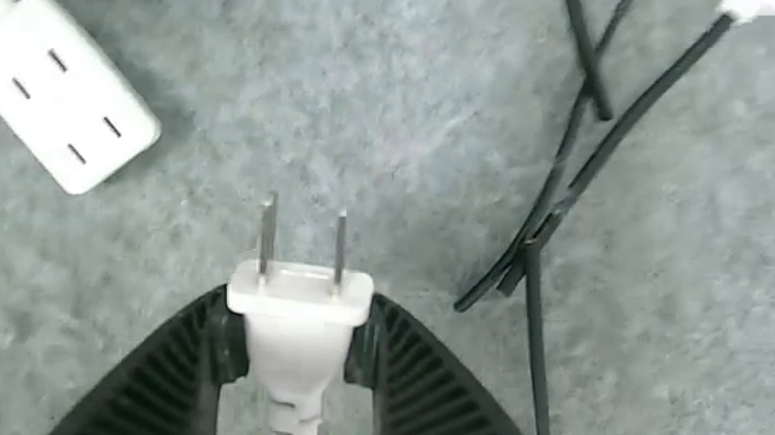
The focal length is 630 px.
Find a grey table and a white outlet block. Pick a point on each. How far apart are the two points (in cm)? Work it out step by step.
Grey table: pixel (338, 51), depth ≈ 20.3 cm
White outlet block: pixel (57, 93), depth ≈ 17.1 cm
Difference across the image ≈ 7.8 cm
Depth difference = 20.3 - 17.1 = 3.2 cm
Distance = √(difference across the image² + depth difference²) = √(7.8² + 3.2²) = 8.4 cm
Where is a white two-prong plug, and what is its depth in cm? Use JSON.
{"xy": [296, 290], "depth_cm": 12.0}
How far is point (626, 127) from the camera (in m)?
0.226
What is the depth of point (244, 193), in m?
0.207
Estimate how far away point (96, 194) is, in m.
0.198
